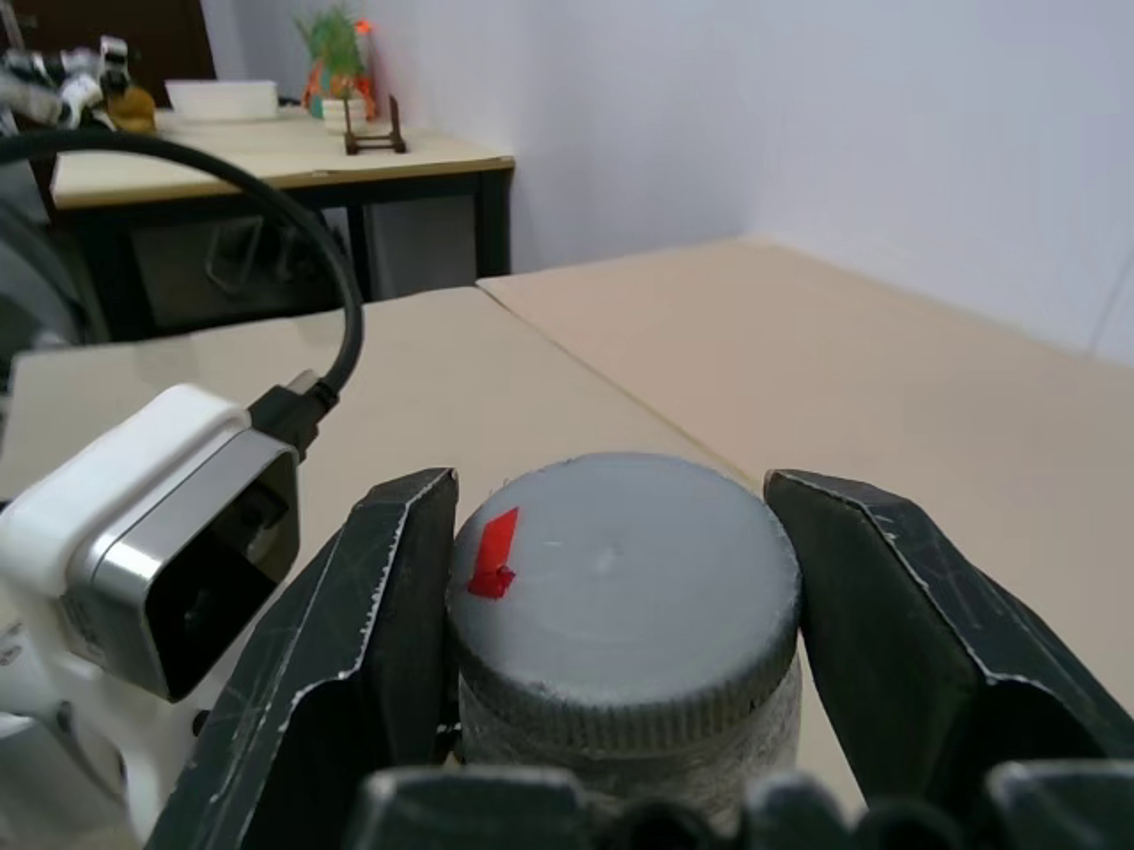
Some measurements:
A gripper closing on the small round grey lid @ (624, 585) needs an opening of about 42 mm.
